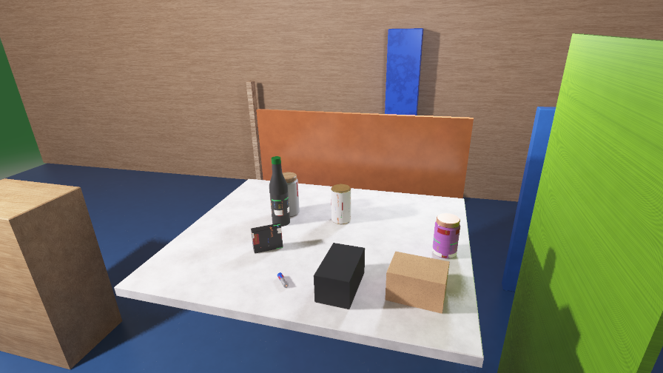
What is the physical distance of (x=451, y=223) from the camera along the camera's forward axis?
1006mm

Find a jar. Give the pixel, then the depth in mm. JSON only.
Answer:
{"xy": [446, 235], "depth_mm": 1016}

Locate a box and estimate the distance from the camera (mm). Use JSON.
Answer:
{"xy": [417, 281], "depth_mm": 842}

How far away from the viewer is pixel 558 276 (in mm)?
1059

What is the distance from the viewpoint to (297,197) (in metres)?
1.285

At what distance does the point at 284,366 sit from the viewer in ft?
5.954

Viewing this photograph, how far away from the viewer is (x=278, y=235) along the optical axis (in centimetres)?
109.6

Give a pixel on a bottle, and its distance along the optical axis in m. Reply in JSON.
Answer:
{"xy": [279, 195], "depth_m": 1.189}

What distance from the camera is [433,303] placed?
0.848m

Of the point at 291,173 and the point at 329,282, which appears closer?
the point at 329,282

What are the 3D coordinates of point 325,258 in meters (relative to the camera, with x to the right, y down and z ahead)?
(-0.014, 0.179, 0.923)

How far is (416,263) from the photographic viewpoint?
89.3 centimetres

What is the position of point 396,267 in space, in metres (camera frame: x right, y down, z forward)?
(0.155, 0.191, 0.879)

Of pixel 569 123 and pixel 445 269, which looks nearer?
pixel 445 269

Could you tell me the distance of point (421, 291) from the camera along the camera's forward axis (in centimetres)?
84.9

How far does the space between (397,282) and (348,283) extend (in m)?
0.117

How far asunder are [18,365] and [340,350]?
1601 mm

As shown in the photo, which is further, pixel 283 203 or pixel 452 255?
pixel 283 203

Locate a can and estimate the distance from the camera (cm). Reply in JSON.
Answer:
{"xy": [340, 203], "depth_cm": 120.6}

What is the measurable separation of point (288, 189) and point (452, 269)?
0.570m

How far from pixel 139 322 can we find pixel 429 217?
1777 mm
